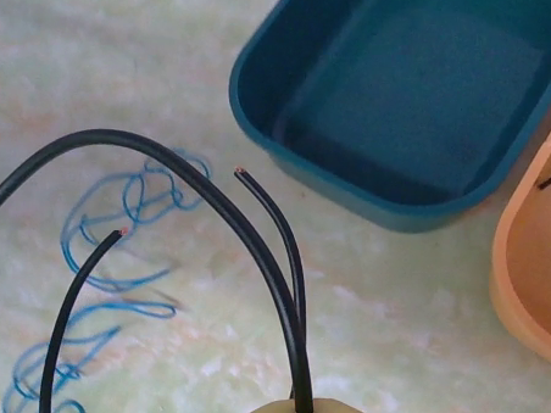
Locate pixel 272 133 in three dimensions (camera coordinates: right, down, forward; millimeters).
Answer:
(-2, -49, 327)

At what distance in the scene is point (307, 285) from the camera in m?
0.29

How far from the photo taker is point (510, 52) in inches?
12.61

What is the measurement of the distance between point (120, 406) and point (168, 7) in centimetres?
30.7

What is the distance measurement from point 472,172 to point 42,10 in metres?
0.38

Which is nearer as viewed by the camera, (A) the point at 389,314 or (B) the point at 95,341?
(A) the point at 389,314

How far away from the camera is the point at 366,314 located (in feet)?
0.92

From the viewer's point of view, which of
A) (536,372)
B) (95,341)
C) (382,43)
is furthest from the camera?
(382,43)

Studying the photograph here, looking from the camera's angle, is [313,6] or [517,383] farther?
[313,6]

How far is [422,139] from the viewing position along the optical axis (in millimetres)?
310

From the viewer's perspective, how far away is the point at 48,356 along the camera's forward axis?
0.30 metres

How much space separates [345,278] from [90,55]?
0.28 m

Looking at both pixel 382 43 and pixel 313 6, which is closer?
pixel 313 6

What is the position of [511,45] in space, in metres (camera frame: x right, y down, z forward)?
(0.161, -0.109, 0.322)

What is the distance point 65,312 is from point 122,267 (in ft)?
0.15

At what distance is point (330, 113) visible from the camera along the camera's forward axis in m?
0.33

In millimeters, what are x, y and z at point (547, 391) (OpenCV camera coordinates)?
(148, 101, 244)

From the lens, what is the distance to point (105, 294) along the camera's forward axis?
1.043 feet

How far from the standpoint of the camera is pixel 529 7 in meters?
0.33

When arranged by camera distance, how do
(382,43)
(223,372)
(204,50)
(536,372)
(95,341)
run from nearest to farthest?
(536,372) < (223,372) < (95,341) < (382,43) < (204,50)

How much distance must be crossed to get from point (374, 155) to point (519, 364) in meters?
0.15

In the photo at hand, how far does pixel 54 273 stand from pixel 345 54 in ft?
0.84

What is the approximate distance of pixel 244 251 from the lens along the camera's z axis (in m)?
0.31
